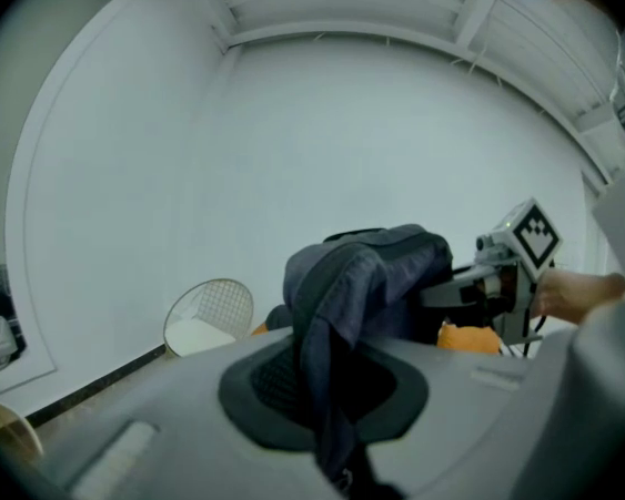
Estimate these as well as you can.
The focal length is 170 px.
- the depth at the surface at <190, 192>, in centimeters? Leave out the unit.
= 103.9
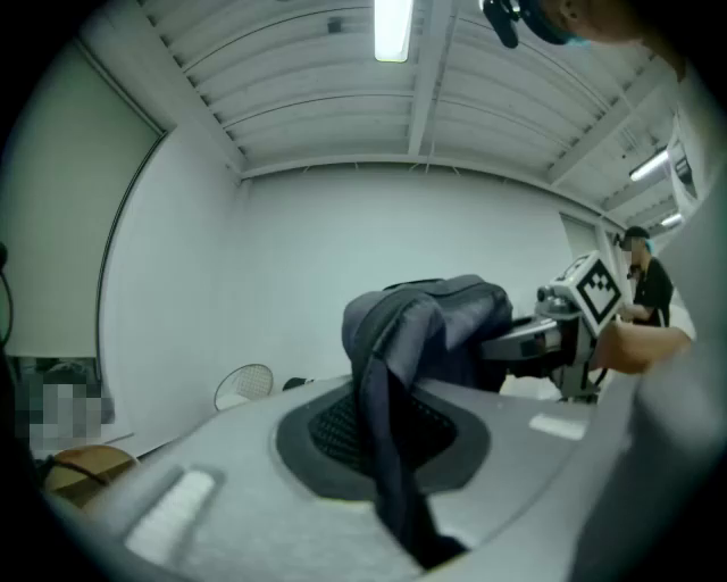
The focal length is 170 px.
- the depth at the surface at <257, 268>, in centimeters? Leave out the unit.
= 159.5
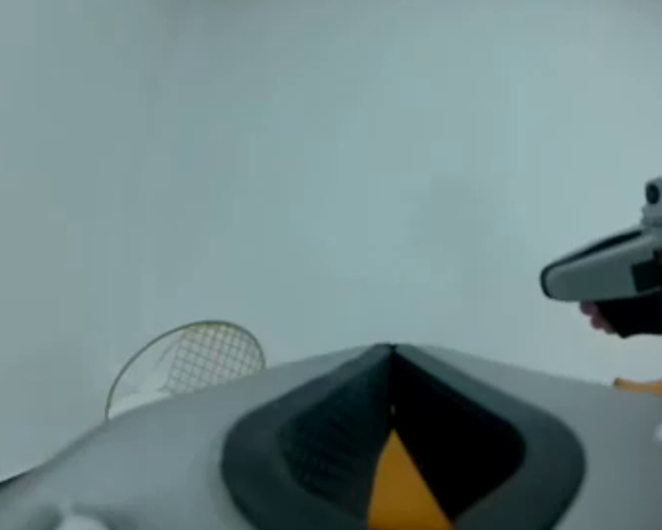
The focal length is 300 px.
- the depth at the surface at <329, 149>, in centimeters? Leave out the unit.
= 102.4
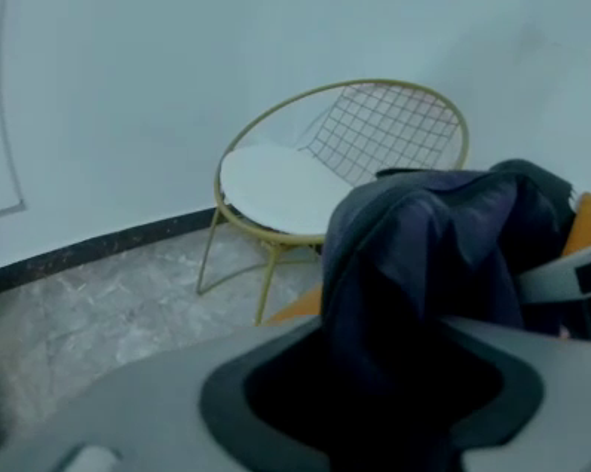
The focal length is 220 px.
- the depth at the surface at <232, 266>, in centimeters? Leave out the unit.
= 94.0
